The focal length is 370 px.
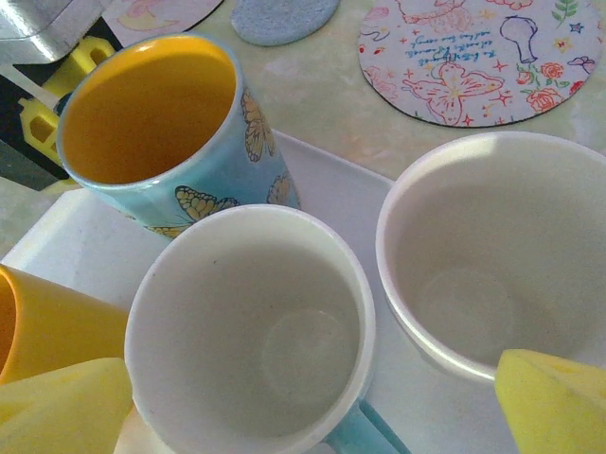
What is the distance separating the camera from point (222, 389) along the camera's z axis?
0.15m

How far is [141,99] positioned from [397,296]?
161mm

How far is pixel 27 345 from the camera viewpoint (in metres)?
0.14

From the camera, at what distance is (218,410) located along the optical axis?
135mm

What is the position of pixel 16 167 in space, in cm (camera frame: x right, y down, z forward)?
(-13.8, -2.9, 17.4)

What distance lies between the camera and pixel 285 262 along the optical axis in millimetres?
160

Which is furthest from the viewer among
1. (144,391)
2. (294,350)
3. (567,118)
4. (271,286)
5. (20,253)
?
(20,253)

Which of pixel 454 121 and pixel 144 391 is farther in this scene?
pixel 454 121

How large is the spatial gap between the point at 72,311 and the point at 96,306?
0.99 inches

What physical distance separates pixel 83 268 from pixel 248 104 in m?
0.20

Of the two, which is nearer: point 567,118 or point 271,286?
point 271,286

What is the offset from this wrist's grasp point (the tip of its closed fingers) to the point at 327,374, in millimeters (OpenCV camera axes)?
(10, 42, 103)

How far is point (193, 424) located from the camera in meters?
0.12

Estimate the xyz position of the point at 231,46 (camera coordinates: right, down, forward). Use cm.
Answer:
(-6.9, -16.9, 34.3)

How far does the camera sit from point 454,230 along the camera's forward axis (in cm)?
16.9

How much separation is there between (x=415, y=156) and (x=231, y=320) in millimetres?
162

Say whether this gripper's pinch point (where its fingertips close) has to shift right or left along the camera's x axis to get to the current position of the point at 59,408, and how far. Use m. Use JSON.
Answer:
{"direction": "left", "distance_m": 0.049}

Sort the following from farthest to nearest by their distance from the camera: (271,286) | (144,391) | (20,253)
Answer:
(20,253) → (271,286) → (144,391)

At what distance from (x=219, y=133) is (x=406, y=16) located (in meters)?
0.25

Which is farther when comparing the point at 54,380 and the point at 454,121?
the point at 454,121

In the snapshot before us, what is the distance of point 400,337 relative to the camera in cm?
20.1

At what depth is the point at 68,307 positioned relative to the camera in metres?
0.17

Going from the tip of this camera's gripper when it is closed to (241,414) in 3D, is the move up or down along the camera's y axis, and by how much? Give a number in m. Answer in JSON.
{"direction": "down", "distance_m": 0.038}

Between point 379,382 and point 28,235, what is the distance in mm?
276

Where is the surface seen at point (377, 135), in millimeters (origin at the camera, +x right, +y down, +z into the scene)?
(51, -66, 264)

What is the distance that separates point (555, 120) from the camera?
23.9cm

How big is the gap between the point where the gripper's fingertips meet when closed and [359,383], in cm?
1.7
